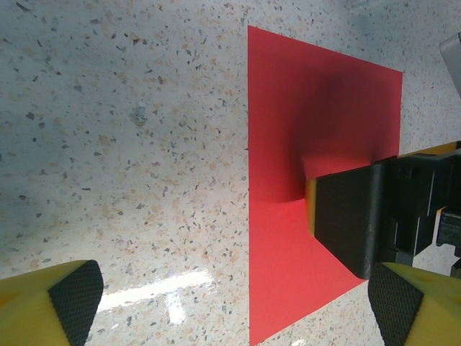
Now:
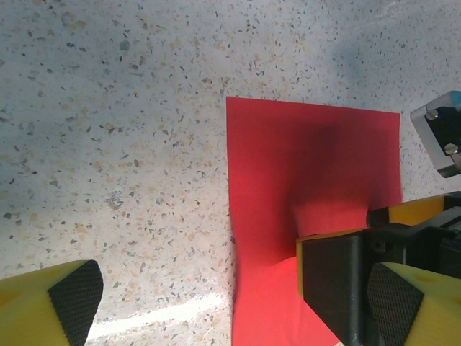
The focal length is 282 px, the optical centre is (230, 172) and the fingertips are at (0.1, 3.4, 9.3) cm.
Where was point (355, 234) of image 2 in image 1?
[378, 163]
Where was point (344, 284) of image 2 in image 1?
[362, 215]
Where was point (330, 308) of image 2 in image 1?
[343, 241]
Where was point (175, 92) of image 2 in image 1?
[198, 12]
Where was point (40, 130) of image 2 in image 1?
[64, 27]
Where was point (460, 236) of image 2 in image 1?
out of view
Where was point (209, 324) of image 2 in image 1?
[228, 260]
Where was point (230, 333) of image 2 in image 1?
[248, 271]
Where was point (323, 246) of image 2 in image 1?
[342, 178]
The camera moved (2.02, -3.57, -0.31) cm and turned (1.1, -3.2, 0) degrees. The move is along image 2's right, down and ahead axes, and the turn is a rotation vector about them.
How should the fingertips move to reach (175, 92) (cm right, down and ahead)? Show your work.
Same point in image 1: (198, 12)
Lens distortion: small
Without the rotation = (198, 12) rotated by (-1.1, 3.2, 0) degrees = (214, 20)
Disparity in y = 20 - 92 = -72 px
Pixels from centre = 20 - 172 = -152 px
Depth = (focal length × move down - pixels from centre × move ahead) / disparity = (282 × (-3.57) - (-152) × (-0.31)) / (-72) = (-1006.74 - 47.12) / (-72) = -1053.86 / (-72) = 14.6 cm
Right of the camera = (x - centre x) × depth / focal length = (175 - 230) × 14.6 / 282 = -2.8 cm
Down from the camera = (y - centre y) × depth / focal length = (92 - 172) × 14.6 / 282 = -4.1 cm
From the fingertips = (right, down, depth) - fingertips = (-2.8, -4.1, 14.6) - (0.1, 3.4, 9.3) = (-2.9, -7.5, 5.3) cm
Between the fingers? no
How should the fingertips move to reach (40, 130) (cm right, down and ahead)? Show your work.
Same point in image 1: (64, 27)
Lens distortion: small
Without the rotation = (64, 27) rotated by (-1.1, 3.2, 0) degrees = (86, 38)
Disparity in y = 38 - 130 = -92 px
Pixels from centre = 38 - 172 = -134 px
Depth = (focal length × move down - pixels from centre × move ahead) / disparity = (282 × (-3.57) - (-134) × (-0.31)) / (-92) = (-1006.74 - 41.54) / (-92) = -1048.28 / (-92) = 11.4 cm
Right of the camera = (x - centre x) × depth / focal length = (40 - 230) × 11.4 / 282 = -7.7 cm
Down from the camera = (y - centre y) × depth / focal length = (130 - 172) × 11.4 / 282 = -1.7 cm
From the fingertips = (right, down, depth) - fingertips = (-7.7, -1.7, 11.4) - (0.1, 3.4, 9.3) = (-7.8, -5.1, 2.1) cm
Between the fingers? no
